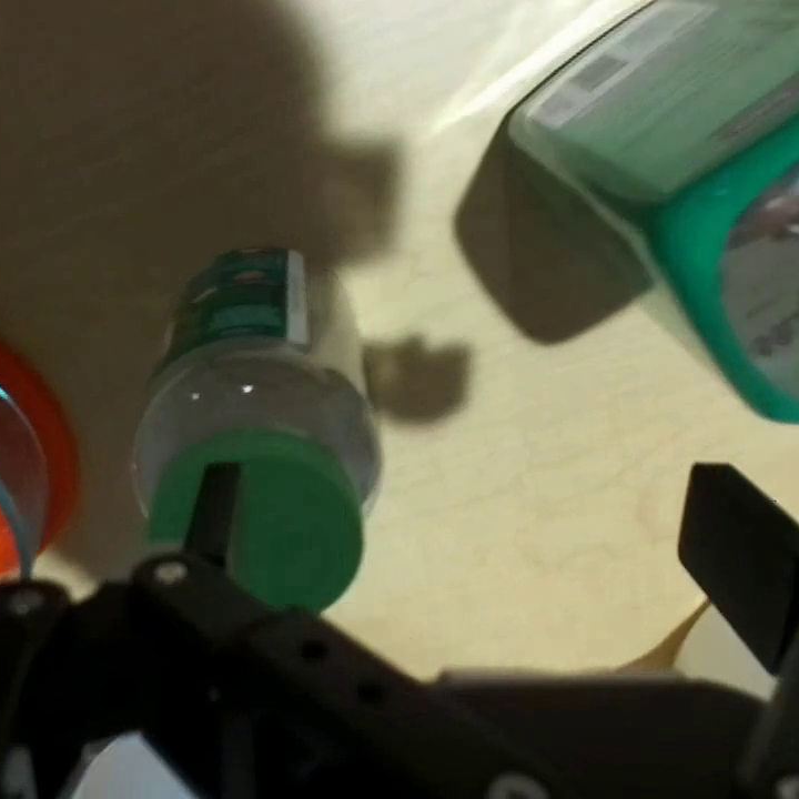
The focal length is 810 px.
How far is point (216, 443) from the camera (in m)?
0.210
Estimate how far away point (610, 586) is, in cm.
43.7
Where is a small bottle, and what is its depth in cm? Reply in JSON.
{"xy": [255, 403], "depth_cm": 22.6}
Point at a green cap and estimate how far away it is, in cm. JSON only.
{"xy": [295, 545], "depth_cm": 21.6}
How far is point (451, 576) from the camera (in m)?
0.430
